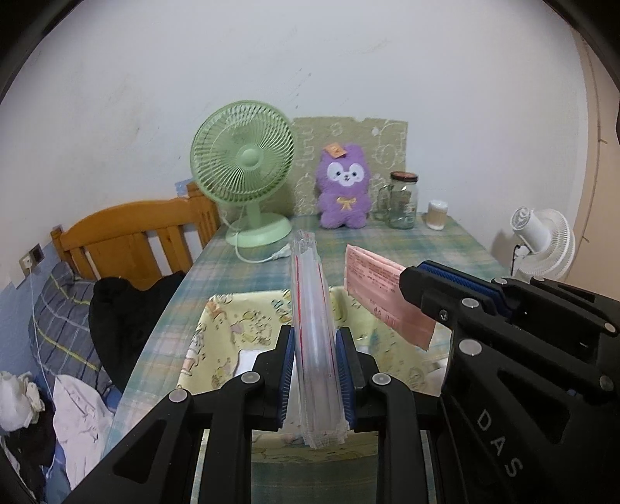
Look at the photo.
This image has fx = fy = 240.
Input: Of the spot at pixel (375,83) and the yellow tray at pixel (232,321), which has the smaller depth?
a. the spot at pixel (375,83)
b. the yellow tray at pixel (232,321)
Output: b
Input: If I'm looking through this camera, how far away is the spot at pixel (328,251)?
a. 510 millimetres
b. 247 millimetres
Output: a
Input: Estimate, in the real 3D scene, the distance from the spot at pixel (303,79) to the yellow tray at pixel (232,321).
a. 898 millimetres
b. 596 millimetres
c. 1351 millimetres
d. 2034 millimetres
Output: b
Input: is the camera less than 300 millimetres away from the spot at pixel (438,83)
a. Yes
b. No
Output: b
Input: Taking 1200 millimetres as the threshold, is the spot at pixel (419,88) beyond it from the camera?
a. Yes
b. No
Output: b
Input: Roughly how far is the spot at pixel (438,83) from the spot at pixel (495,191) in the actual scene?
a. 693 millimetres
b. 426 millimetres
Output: b
